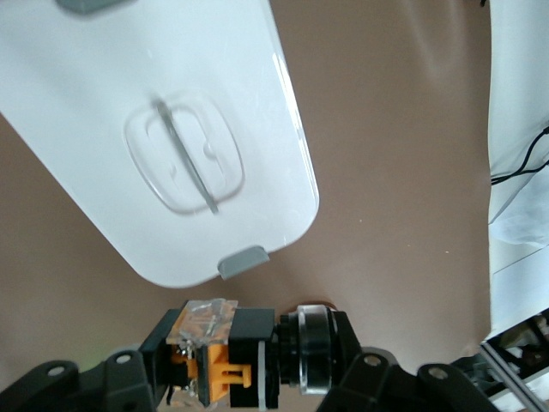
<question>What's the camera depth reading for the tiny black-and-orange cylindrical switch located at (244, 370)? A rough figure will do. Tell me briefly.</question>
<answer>Roughly 121 millimetres from the viewpoint.</answer>
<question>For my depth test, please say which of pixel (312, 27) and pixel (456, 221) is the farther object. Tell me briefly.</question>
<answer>Looks like pixel (456, 221).</answer>
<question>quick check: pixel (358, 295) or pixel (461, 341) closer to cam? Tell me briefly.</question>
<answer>Pixel (358, 295) is in front.</answer>
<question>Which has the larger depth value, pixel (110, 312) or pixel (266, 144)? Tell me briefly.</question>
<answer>Pixel (110, 312) is more distant.</answer>
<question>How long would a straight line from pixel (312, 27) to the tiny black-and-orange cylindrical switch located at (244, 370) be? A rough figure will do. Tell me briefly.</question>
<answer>roughly 439 millimetres</answer>
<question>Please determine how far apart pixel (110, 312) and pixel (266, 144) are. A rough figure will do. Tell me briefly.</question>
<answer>About 465 millimetres apart.</answer>
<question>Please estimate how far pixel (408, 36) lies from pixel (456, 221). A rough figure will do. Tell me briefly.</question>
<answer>It's about 437 millimetres.</answer>
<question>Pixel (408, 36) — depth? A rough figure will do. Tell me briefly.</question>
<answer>Roughly 479 millimetres from the viewpoint.</answer>
